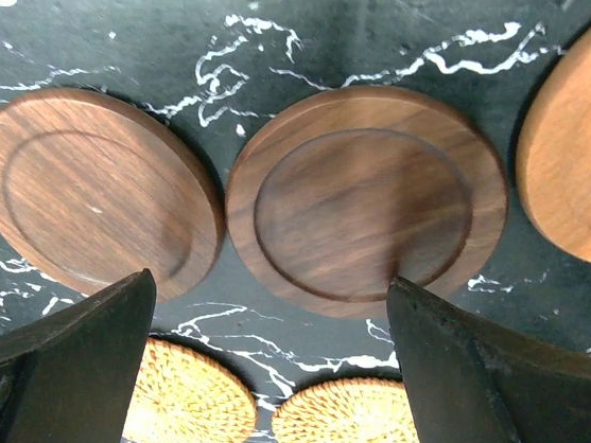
Estimate how far the point at (573, 125) lies from the point at (487, 350) in the physical scene. In m, please.

About 0.07 metres.

Nearer to camera: the point at (3, 300), or the point at (466, 393)?

The point at (466, 393) is closer to the camera.

What's the distance from my viewpoint to the point at (38, 159) (m)?

It's about 0.13 metres away.

How far is the point at (70, 148) from the point at (466, 393) (m)?

My estimate is 0.13 metres.

Along the viewing direction, how far away is the point at (487, 350) (m)?

About 0.08 metres from the camera.

Find the distance between the point at (583, 195) and the point at (38, 159). In m, please.

I get 0.17 metres.

